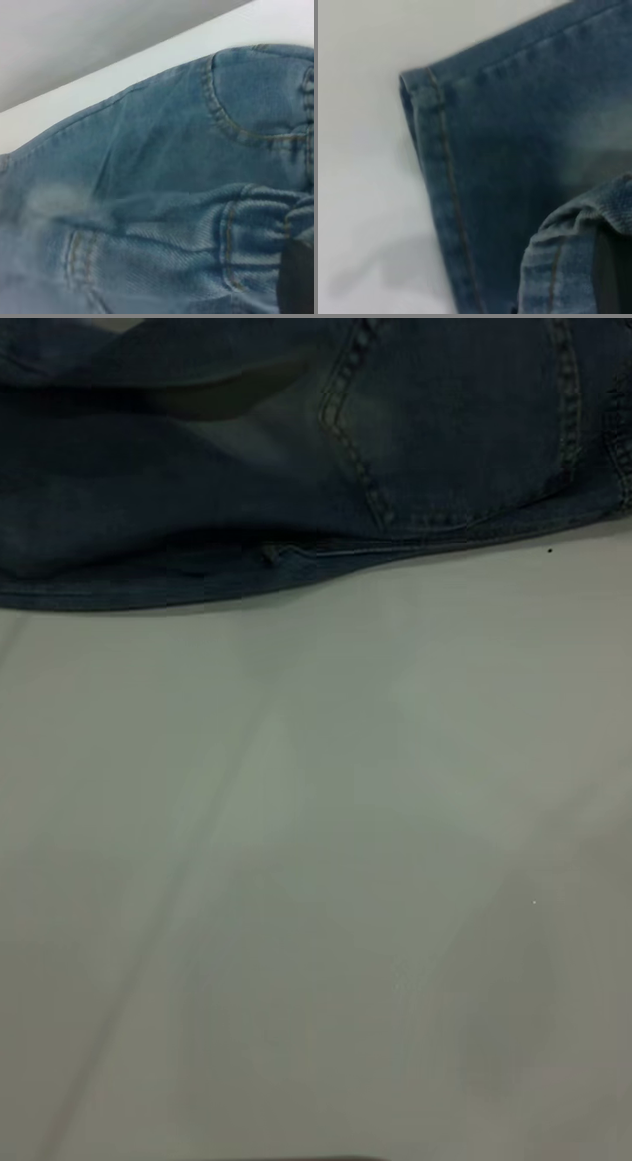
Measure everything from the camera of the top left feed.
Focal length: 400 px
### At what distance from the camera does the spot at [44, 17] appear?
43.0 cm

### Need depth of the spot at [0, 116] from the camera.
64.8 cm

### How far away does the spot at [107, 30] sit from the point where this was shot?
44.7 cm

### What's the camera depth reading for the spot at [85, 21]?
43.5 cm

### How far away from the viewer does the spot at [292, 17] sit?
29.2 cm

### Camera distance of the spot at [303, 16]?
28.6 cm

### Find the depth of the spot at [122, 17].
42.7 cm

